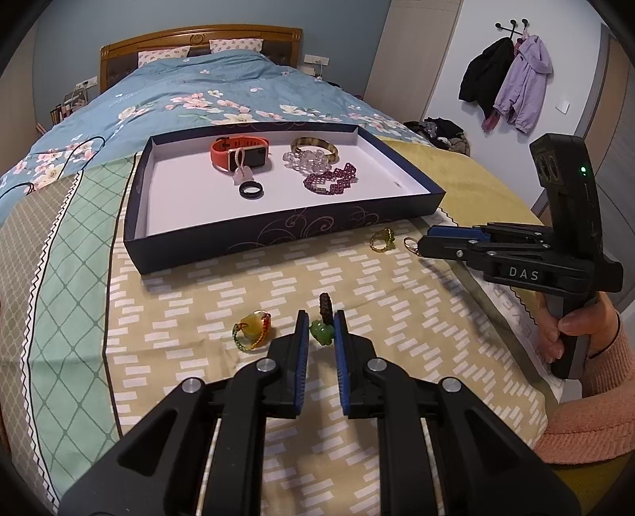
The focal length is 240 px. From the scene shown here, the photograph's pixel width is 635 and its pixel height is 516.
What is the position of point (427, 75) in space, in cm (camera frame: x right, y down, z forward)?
(91.9, -154.3, 150.5)

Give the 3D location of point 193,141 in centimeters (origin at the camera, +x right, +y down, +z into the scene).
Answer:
(-15.3, -14.0, 24.4)

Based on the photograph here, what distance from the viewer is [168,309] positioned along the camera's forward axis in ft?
0.416

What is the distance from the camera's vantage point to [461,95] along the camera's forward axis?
4.092 feet

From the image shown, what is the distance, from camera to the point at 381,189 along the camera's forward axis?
10.70 inches

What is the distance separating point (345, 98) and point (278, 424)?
1.295m

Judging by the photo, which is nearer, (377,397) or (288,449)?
(377,397)

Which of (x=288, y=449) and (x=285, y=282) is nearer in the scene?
(x=288, y=449)

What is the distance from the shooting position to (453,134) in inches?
55.14

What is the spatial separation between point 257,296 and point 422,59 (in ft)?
7.800

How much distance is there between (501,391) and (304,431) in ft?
0.492

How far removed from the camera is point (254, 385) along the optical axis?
6.9 centimetres

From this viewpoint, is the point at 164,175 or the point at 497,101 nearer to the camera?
the point at 164,175

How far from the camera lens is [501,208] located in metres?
0.344

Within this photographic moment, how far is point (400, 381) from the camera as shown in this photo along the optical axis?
70 mm

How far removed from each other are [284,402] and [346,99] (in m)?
1.257

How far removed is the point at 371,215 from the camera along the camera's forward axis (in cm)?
20.9

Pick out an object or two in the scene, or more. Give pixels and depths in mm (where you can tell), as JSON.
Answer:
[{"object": "yellow pendant", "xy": [254, 330], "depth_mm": 124}, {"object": "purple bead bracelet", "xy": [330, 181]}, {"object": "green pendant", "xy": [320, 332], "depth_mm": 123}, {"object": "black ring", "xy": [251, 191]}, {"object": "dark blue tray", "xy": [278, 232], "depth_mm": 172}, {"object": "orange watch", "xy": [238, 153], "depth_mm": 220}]
